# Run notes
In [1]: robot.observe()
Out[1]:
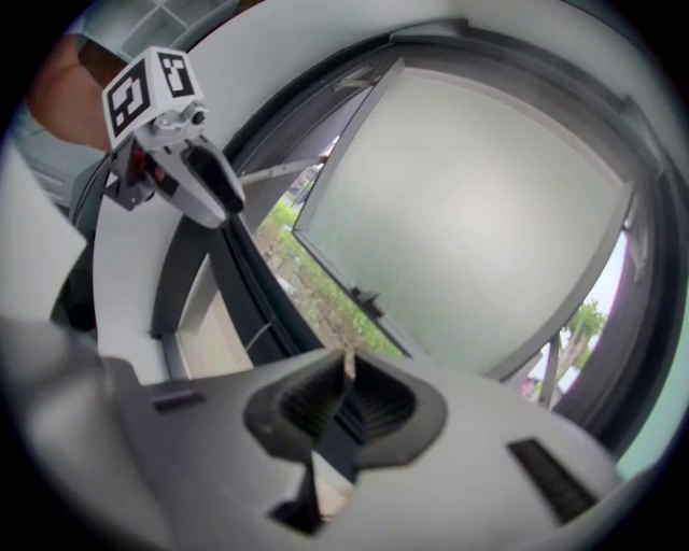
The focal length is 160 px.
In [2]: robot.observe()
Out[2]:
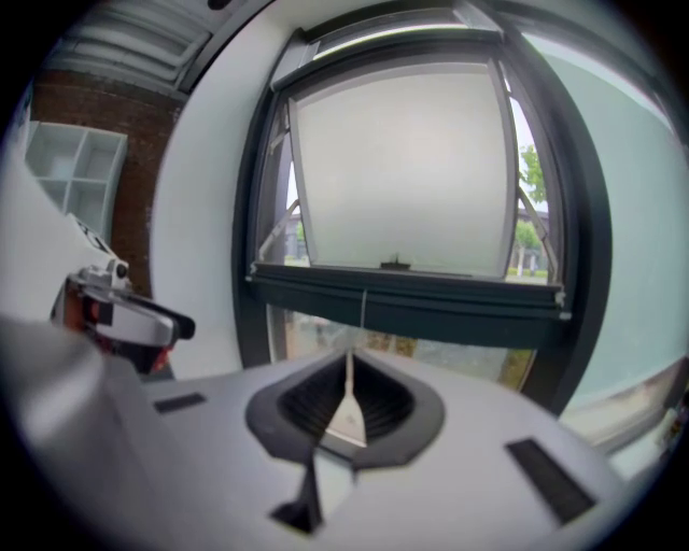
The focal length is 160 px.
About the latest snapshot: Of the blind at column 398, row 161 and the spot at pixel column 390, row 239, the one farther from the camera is the spot at pixel column 390, row 239.
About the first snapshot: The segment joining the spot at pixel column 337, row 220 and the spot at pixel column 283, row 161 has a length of 0.26 m.
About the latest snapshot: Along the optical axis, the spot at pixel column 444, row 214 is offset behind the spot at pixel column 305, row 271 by 0.10 m.
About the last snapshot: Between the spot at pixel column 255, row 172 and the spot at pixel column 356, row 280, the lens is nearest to the spot at pixel column 356, row 280.
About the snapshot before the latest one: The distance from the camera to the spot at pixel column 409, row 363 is 0.08 m.
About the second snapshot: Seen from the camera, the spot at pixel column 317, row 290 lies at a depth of 0.37 m.
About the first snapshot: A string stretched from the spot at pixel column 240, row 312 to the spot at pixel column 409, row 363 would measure 0.24 m.
